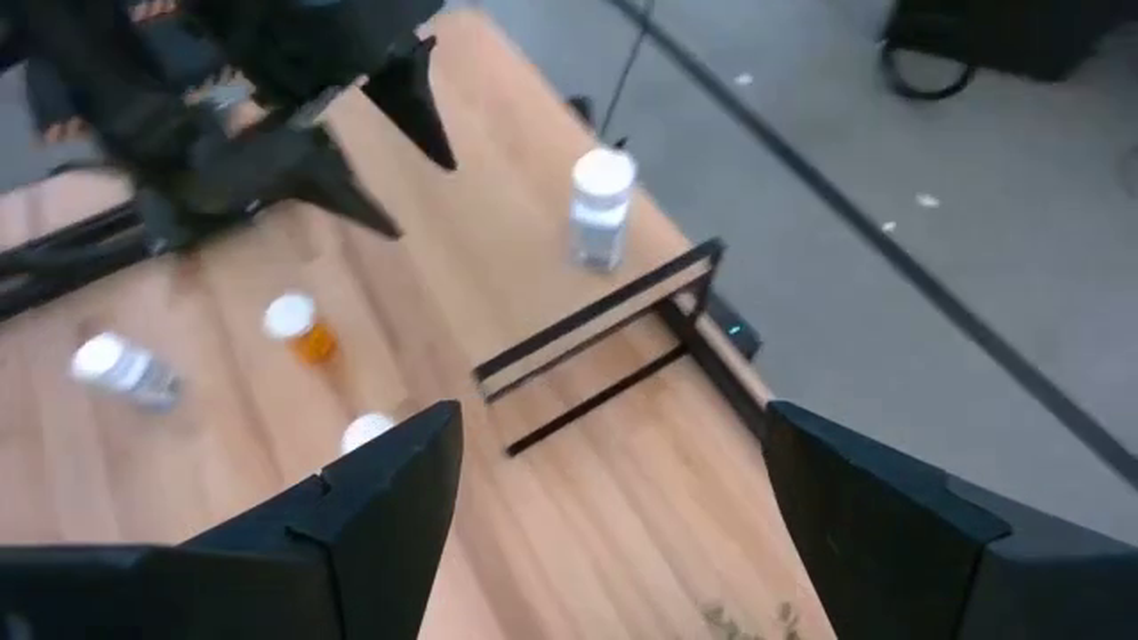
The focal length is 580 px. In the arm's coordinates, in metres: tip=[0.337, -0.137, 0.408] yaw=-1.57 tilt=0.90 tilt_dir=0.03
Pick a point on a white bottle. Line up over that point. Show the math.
White bottle: at (607, 168)
Going straight down, the gripper lands at: (597, 608)
Offset right in the image: about 0.011 m
Offset up in the image: about 0.246 m
Image right, in the arm's axes = (cos(yaw), sin(yaw)) = (cos(-1.57), sin(-1.57)) = (0.001, -1.000)
Image up, in the arm's axes = (-sin(yaw), cos(yaw)) = (1.000, 0.001)
Move = offset right * image right + offset up * image up = 0.011 * (0.001, -1.000) + 0.246 * (1.000, 0.001) = (0.246, -0.011) m
New position = tip + move = (0.337, -0.137) + (0.246, -0.011) = (0.583, -0.148) m
Distance to move = sqrt(0.246^2 + (-0.011)^2) = 0.246 m
Lined up already (within 0.02 m)? 0.246 >= 0.02, so no
